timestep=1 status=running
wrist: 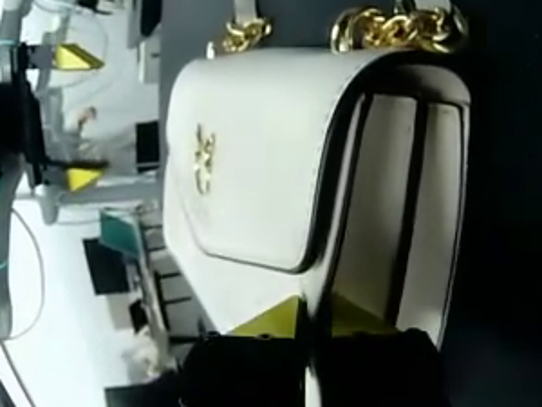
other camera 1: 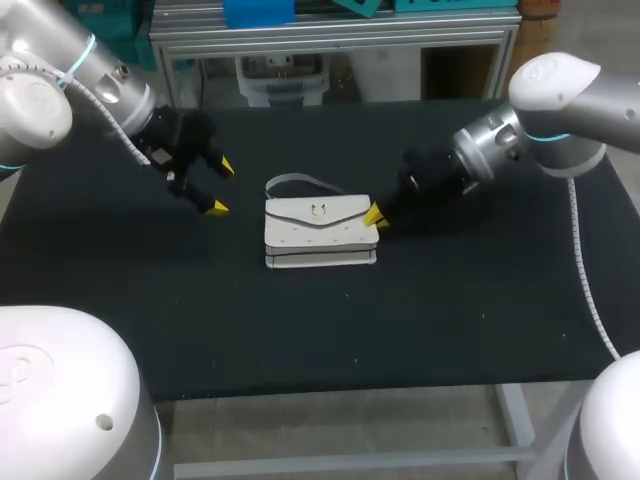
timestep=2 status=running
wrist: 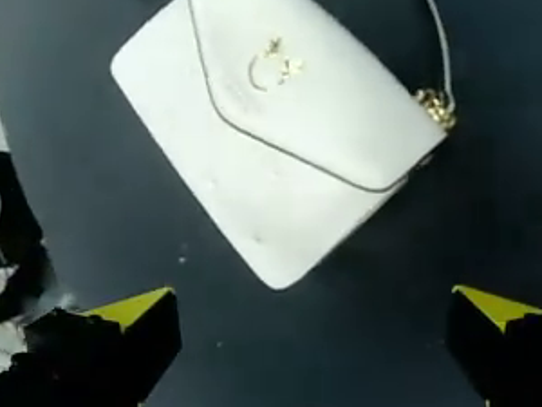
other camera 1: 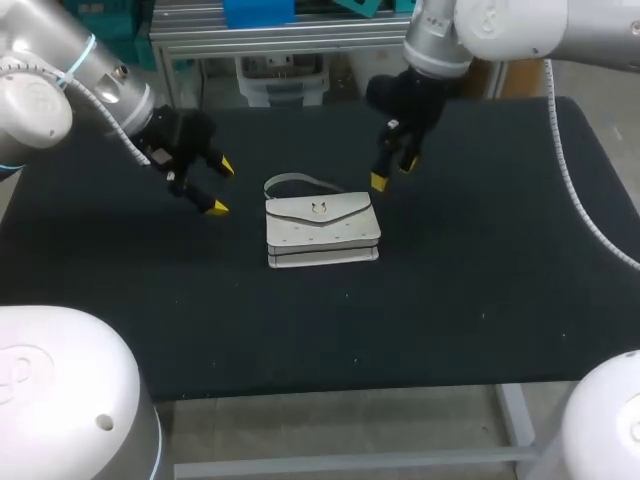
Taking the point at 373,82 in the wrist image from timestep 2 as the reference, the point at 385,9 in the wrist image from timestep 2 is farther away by 1.8 inches.
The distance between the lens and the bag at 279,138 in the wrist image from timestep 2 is 8.3 inches.
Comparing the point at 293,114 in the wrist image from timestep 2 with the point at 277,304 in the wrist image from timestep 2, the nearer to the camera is the point at 293,114 in the wrist image from timestep 2.
